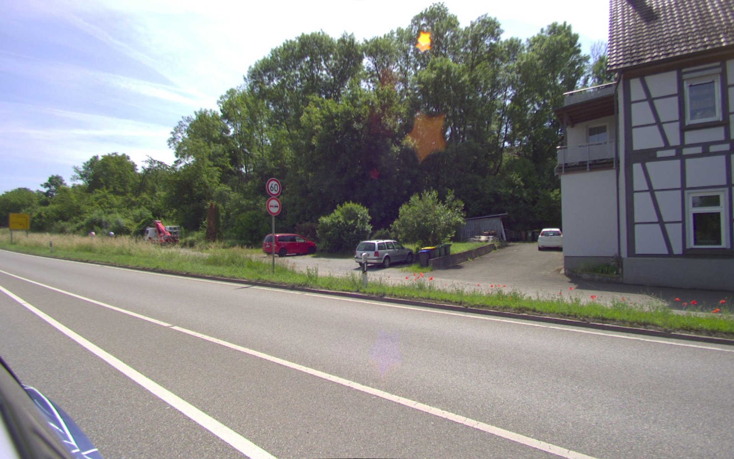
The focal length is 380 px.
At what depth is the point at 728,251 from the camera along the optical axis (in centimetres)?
1280

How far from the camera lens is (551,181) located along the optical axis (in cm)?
3976

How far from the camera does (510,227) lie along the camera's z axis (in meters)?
38.8

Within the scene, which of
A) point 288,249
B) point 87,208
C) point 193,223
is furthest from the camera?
point 87,208

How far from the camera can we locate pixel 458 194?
127 feet

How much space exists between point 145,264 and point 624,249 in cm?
2028

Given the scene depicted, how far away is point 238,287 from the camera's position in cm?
1114

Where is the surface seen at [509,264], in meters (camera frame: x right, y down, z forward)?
(8.19, 1.93, 21.15)

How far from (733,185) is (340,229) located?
20556 millimetres

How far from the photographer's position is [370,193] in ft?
120

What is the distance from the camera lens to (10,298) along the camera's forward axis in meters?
9.32

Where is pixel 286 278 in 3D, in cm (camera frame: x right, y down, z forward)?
(-225, 144, 1138)

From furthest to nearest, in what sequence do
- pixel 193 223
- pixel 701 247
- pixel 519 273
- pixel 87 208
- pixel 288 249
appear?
pixel 87 208 → pixel 193 223 → pixel 288 249 → pixel 519 273 → pixel 701 247

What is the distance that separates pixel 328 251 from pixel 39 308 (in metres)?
22.1

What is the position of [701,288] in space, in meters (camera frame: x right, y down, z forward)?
(11.73, 2.01, 13.15)

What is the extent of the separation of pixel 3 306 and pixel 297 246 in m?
20.4

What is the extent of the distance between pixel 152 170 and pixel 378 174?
59.9 meters

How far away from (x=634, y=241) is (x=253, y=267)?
14.6 meters

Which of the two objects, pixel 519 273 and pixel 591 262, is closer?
pixel 591 262

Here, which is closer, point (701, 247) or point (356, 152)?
point (701, 247)

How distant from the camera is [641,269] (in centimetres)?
1414

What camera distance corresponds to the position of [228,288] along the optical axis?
10.9 m

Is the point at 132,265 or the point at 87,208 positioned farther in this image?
the point at 87,208
